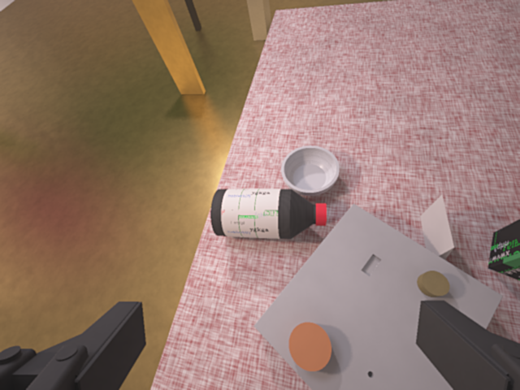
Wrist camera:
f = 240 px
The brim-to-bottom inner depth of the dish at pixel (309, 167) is 2.7cm.
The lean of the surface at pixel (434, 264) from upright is 90°.
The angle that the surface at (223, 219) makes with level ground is 41°.
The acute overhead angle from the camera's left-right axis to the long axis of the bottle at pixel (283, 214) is 6°.
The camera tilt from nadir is 31°.
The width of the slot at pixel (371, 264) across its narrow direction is 1.1cm.
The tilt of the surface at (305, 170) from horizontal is 0°.
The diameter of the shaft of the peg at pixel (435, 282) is 2.5cm.
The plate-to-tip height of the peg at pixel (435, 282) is 1.4cm.
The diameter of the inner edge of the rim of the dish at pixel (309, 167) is 7.9cm.
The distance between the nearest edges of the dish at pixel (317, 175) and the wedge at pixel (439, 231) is 12.1cm.
